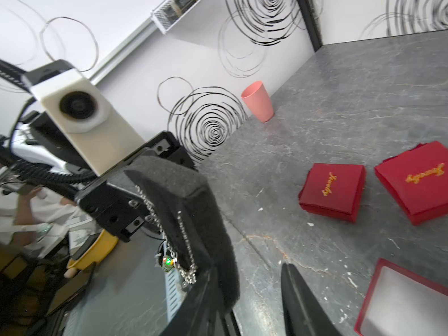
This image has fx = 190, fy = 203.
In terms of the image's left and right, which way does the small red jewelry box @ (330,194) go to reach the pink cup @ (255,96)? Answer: left
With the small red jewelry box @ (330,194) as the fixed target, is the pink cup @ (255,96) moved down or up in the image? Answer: down
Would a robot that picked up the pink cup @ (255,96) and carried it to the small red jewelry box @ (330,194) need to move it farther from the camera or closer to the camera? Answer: closer
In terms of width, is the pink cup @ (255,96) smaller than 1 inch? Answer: Nope
